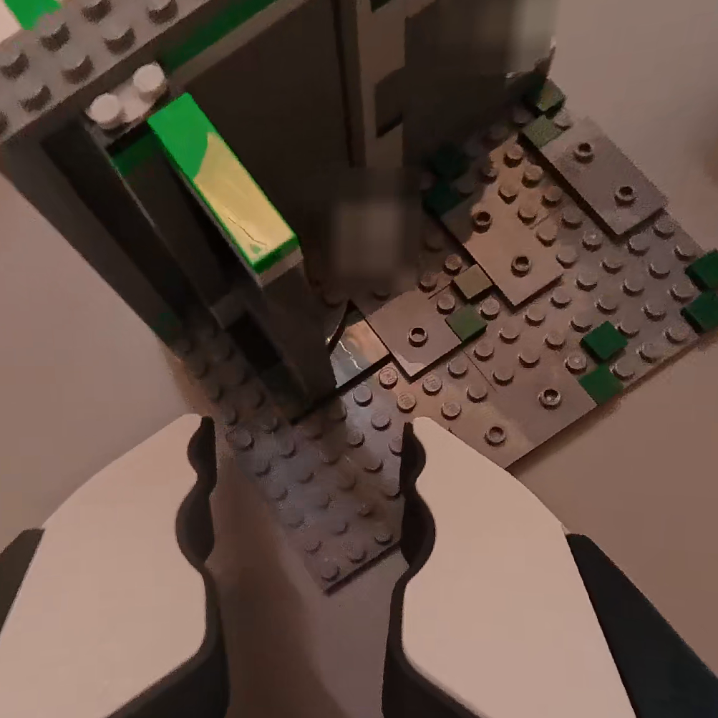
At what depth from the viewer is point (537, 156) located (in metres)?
0.17

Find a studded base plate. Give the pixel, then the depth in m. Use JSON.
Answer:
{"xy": [555, 343], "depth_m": 0.153}

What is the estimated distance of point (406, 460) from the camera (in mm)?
117

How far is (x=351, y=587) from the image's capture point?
13.7 cm

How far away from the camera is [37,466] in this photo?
15.2cm

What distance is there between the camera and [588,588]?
0.08 meters

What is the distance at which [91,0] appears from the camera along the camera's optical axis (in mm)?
99

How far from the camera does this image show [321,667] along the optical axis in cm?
12.9

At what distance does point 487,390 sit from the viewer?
15.1cm

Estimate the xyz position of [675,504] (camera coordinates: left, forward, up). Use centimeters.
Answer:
(-7.6, 14.2, -3.7)
